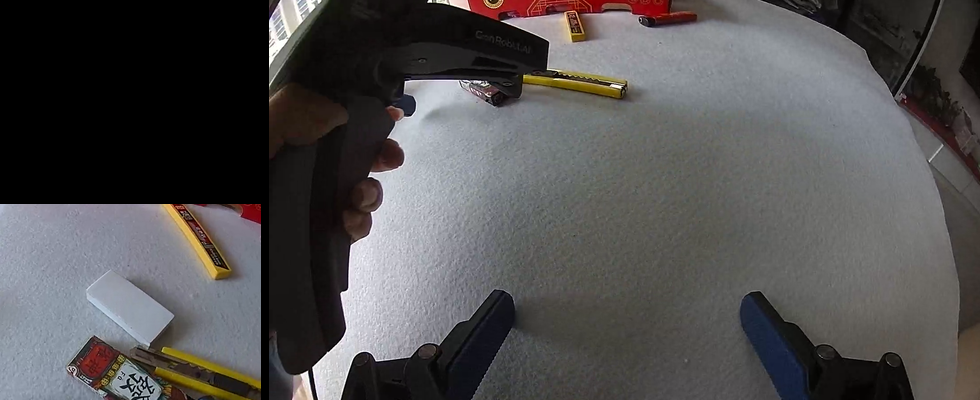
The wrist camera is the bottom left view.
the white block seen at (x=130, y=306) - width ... 0.025m
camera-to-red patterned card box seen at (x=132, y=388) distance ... 0.107m
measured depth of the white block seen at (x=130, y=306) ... 0.128m
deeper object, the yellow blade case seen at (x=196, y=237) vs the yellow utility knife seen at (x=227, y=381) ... the yellow blade case
